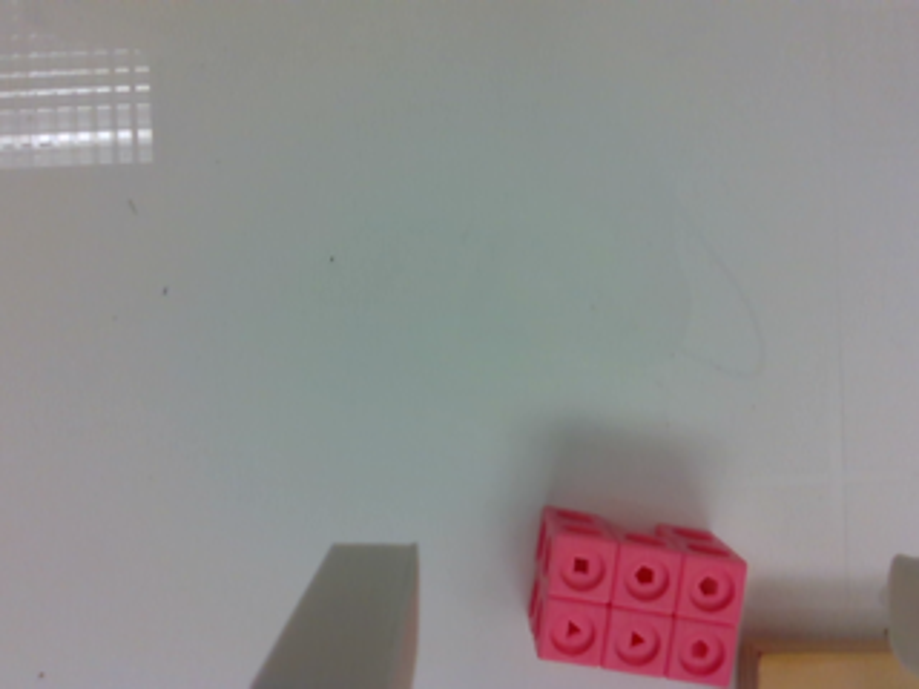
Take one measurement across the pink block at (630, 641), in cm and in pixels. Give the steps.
Physical size ≈ 1.9 cm
Edge pixels: (606, 638), (668, 647)
Size in pixels = √((668 - 606)² + (647 - 638)²) = 63 px
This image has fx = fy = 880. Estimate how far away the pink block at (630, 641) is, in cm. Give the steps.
Distance = focal length · physical size / size in pixels = 880 · 1.9 / 63 = 26.5 cm
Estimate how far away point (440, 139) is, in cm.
30.3
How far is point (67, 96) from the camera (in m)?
0.302
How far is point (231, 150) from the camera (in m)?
0.303
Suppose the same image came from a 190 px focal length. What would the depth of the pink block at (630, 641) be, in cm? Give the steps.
Distance = focal length · physical size / size in pixels = 190 · 1.9 / 63 = 5.7 cm
